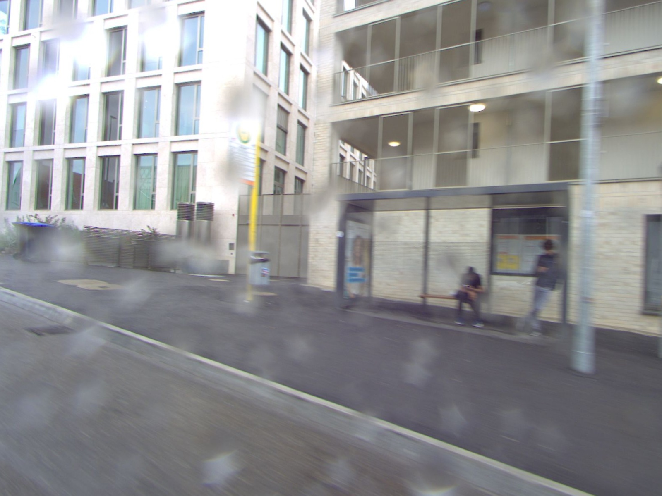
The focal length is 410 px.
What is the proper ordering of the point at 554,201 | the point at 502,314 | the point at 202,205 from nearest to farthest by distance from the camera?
the point at 554,201
the point at 502,314
the point at 202,205

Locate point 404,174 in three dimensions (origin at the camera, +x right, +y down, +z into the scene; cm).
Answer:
(217, -210, 1202)

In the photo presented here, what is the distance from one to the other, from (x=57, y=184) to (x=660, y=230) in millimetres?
30646

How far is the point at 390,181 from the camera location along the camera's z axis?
1223 centimetres

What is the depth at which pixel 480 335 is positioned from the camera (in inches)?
284

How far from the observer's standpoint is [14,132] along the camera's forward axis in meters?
29.1

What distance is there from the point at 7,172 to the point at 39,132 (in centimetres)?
370

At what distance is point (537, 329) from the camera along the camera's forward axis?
7.58 m

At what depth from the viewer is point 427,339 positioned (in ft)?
21.9

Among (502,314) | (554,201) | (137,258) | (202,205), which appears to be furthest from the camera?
(202,205)

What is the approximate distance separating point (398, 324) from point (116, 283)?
6.53m

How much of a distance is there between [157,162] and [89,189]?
5318 millimetres

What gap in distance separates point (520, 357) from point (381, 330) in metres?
2.24

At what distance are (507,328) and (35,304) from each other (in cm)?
846

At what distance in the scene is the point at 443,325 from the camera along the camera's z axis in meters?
8.15

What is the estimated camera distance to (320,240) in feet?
44.0

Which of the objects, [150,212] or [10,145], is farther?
[10,145]

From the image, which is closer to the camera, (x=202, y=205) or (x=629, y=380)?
(x=629, y=380)

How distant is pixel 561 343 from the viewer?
6988mm

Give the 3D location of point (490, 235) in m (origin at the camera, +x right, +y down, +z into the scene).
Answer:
(3.51, -0.26, 8.79)

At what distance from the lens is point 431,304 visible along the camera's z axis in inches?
440

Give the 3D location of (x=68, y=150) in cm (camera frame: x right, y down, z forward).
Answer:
(-1630, -583, 2650)

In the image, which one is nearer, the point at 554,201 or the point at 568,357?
the point at 568,357
